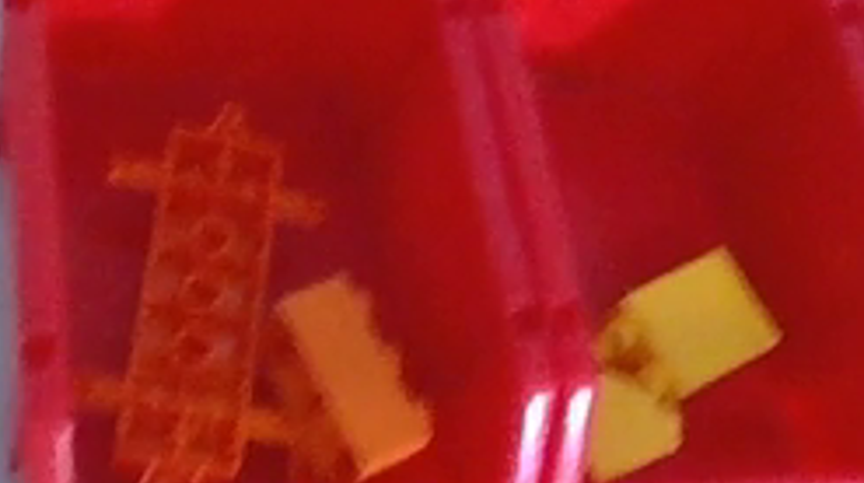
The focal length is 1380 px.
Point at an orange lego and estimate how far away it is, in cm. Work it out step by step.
Position in the image: (358, 425)
Edges: (296, 291), (370, 476)
Span in the image = √((370 − 296)² + (476 − 291)²) = 199 px
Actual span ≈ 4.9 cm
Distance = focal length × actual span / span in the image = 1380 × 4.9 / 199 = 34.0 cm
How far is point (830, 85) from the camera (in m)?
0.39
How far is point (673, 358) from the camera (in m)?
0.38
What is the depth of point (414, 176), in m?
0.37
